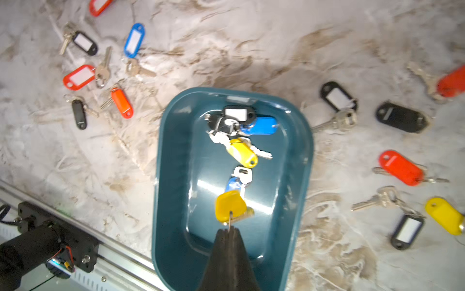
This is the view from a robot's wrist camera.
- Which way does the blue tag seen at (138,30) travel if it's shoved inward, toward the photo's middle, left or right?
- Right.
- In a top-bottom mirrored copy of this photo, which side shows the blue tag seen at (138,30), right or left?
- Left.
